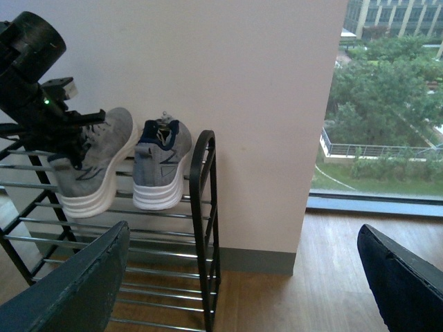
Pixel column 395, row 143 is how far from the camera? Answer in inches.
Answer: around 42 in
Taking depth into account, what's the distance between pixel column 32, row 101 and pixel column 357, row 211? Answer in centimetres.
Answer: around 123 cm
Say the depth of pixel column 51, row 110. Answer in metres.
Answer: around 0.35 m
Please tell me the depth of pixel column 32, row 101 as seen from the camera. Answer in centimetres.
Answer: around 33 cm
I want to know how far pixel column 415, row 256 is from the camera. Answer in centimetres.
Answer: around 8 cm
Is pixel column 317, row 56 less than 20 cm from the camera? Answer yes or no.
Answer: no
